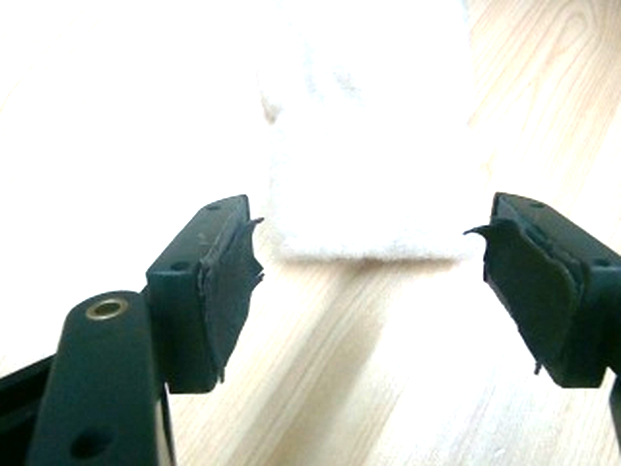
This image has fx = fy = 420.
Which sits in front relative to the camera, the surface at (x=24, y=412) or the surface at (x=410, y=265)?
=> surface at (x=24, y=412)
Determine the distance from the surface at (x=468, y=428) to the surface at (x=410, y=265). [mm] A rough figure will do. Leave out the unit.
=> 57
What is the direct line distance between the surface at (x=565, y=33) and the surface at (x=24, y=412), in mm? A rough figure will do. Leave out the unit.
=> 243
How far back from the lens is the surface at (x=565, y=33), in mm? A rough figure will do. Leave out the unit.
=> 193
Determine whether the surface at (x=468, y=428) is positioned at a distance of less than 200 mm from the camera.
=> yes
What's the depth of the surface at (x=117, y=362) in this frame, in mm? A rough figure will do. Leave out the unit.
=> 63
